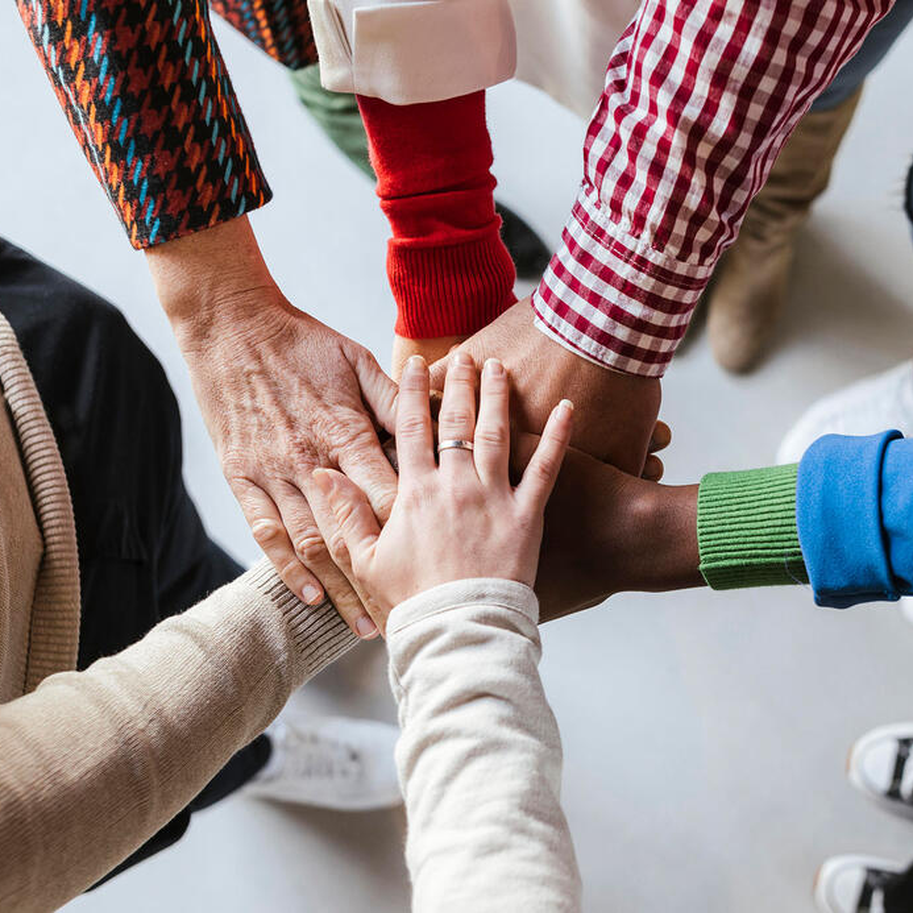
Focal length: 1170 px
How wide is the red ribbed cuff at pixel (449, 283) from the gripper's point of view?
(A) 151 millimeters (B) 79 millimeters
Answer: (B) 79 millimeters
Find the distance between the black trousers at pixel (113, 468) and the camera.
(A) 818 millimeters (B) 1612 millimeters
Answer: (A) 818 millimeters
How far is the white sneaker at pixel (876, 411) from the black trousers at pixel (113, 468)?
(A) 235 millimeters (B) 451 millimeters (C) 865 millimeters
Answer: (C) 865 millimeters
